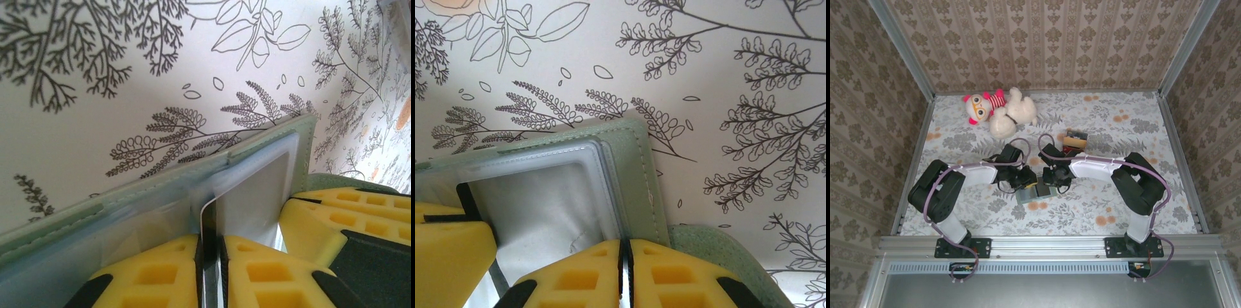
In camera coordinates, the credit card at pixel x=209, y=214 has a depth of nine centimetres.
From the camera, point x=285, y=225 is more distant than point x=75, y=217 by six centimetres.
The segment joining point x=60, y=289 and the credit card at pixel x=209, y=214 has a length of five centimetres.
The depth gap between point x=202, y=177 and the farther point x=399, y=93 is twelve centimetres.
The depth of point x=257, y=146 minus the depth of point x=219, y=41 comes out to three centimetres.
Looking through the camera, point x=60, y=289 is about seven centimetres away.
Point x=75, y=217 and point x=399, y=93 are twenty-five centimetres apart.
